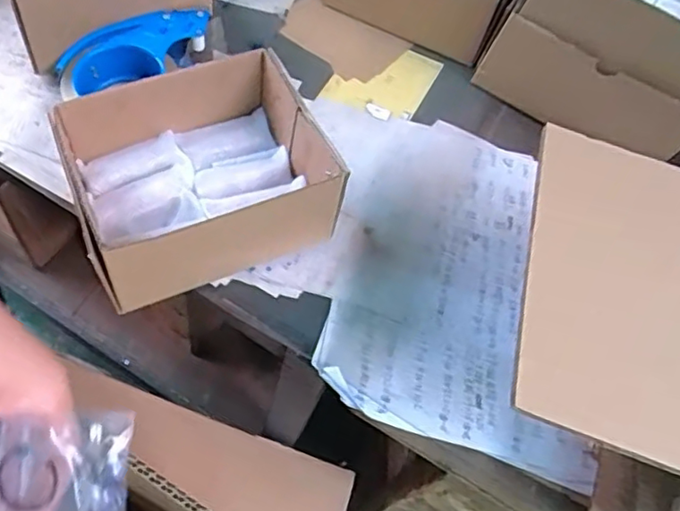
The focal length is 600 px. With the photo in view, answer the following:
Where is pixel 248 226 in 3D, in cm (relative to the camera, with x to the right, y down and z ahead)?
(-6.6, -2.1, 42.0)

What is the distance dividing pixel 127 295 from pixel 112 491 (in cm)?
16.8

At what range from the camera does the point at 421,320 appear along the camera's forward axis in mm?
491

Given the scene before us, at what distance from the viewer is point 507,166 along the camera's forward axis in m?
0.593

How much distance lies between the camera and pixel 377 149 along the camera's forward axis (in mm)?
567

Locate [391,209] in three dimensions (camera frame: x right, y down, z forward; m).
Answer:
(0.042, -0.040, 0.532)

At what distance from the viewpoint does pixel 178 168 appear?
48.5 centimetres

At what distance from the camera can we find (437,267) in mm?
520

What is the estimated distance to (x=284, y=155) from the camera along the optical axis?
1.635 feet

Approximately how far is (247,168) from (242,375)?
434 millimetres

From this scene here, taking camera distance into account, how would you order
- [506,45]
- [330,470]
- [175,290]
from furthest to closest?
[330,470]
[506,45]
[175,290]

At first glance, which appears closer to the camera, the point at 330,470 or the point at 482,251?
the point at 482,251

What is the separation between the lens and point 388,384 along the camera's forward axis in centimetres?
46.2

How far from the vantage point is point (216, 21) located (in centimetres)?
56.2

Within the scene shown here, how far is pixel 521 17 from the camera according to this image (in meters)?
0.559

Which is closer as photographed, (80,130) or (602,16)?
(80,130)

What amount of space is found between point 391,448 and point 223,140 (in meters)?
0.449

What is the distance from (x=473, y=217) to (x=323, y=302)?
0.162m

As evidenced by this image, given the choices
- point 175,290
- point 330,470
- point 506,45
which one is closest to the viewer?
point 175,290

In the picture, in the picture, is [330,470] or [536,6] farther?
[330,470]

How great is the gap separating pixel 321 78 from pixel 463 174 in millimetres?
179

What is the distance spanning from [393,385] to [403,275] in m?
0.092

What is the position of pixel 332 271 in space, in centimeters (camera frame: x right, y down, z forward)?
(-0.8, 1.2, 49.7)
